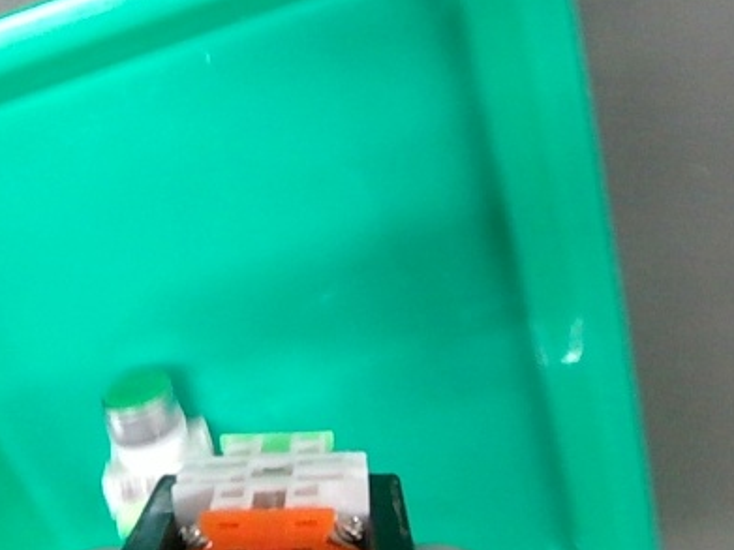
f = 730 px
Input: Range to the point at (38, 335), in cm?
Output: 26.0 centimetres
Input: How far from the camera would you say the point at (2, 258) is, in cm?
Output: 24.7 centimetres
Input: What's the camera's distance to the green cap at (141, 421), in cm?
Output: 24.8 centimetres
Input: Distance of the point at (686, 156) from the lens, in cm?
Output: 26.4 centimetres
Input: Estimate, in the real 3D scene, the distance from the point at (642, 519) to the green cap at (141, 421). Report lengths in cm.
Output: 20.1 centimetres
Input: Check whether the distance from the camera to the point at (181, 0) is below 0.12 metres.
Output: no
